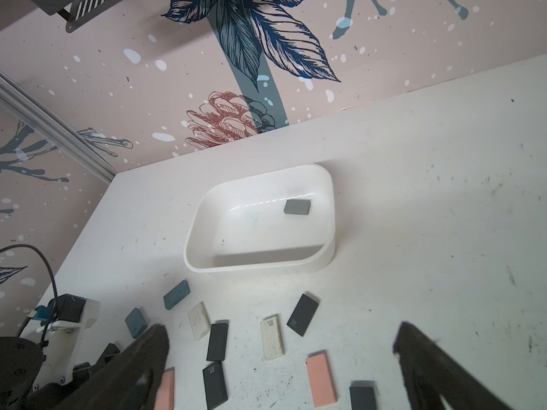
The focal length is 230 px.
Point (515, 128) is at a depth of 35.5 centimetres.
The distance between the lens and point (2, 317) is 55.1 centimetres.
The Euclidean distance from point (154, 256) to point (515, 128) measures 68.3 centimetres.
